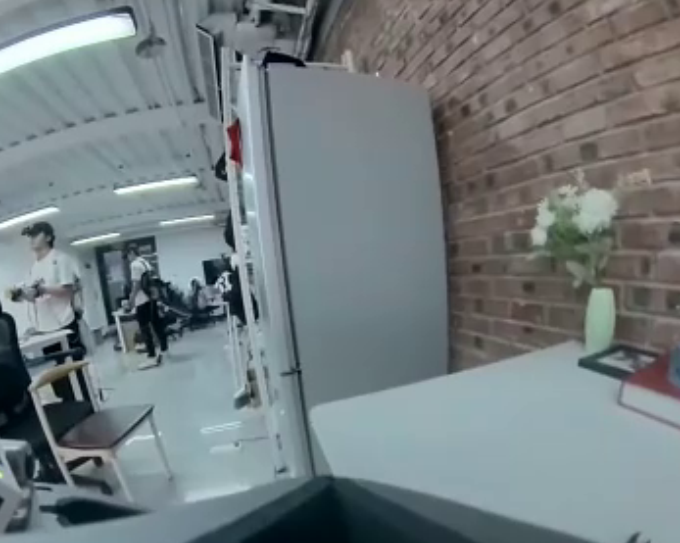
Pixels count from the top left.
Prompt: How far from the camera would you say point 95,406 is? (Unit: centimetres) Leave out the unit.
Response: 112.6

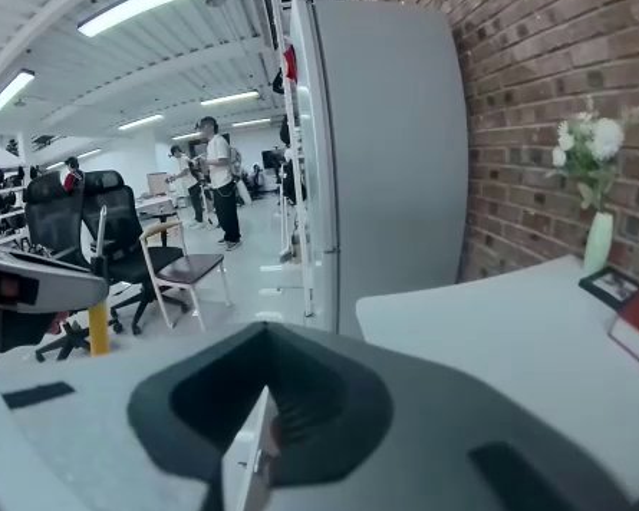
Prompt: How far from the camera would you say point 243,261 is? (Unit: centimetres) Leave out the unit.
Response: 217.7

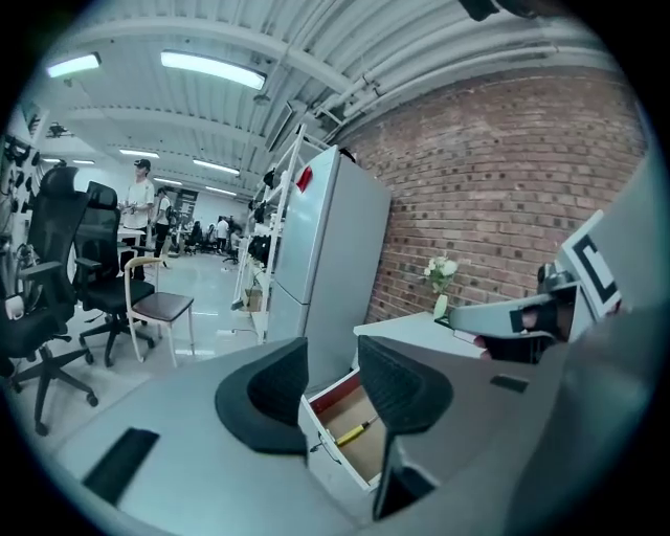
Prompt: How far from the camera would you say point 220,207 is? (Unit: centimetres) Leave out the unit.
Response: 329.4

